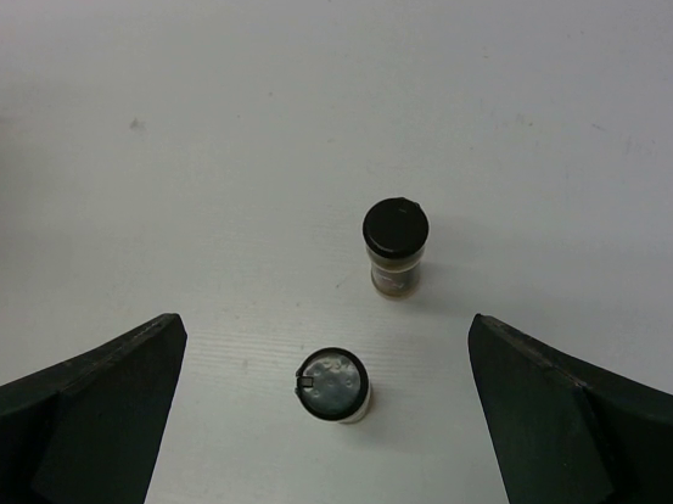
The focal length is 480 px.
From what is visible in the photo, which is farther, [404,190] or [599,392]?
[404,190]

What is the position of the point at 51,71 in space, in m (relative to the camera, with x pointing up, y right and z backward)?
(0.202, -0.318, -0.523)

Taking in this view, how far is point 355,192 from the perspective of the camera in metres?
0.424

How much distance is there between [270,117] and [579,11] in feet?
1.039

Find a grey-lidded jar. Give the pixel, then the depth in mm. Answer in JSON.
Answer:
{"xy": [335, 385], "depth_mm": 266}

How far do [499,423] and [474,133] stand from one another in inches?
13.92

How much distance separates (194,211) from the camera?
43.6cm

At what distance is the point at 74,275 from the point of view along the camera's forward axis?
0.427 meters

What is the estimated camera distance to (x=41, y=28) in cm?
55.0

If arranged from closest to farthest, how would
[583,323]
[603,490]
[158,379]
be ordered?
[603,490], [158,379], [583,323]

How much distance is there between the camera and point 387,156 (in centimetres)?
43.4

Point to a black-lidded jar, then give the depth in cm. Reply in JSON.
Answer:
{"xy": [396, 245], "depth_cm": 29.2}

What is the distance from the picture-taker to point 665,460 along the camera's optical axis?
0.200ft

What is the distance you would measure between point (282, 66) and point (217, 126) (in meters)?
0.092

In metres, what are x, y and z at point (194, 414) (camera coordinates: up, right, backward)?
(-0.127, -0.112, -0.370)

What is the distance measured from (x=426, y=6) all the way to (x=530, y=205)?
241mm

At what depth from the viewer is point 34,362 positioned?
0.401 metres

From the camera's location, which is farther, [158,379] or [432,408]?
[432,408]

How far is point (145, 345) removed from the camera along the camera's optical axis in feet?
0.392
